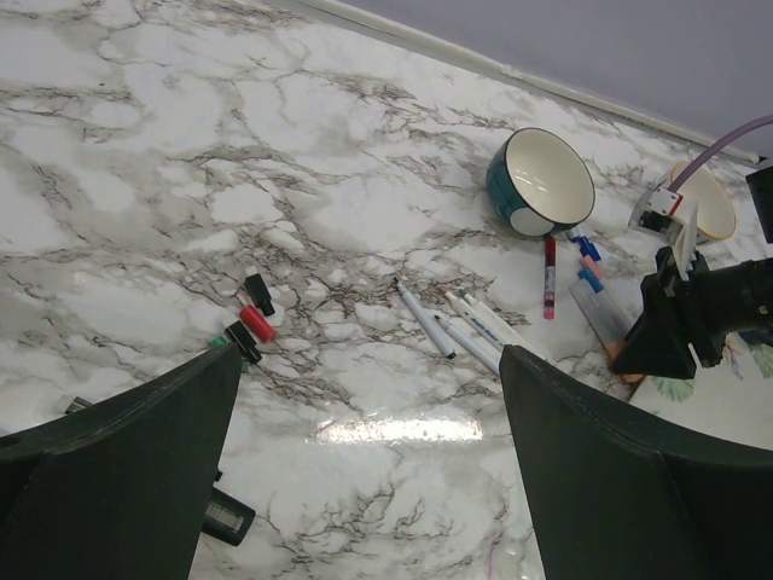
Prompt: Gripper needs to go left or right to reach the white pen at pixel column 428, row 323?
Response: right

Prompt: After a 20 inches push forward along its pointing axis, is the end effector still shy of the white pen at pixel column 428, row 323? Return a boolean.
Response: false

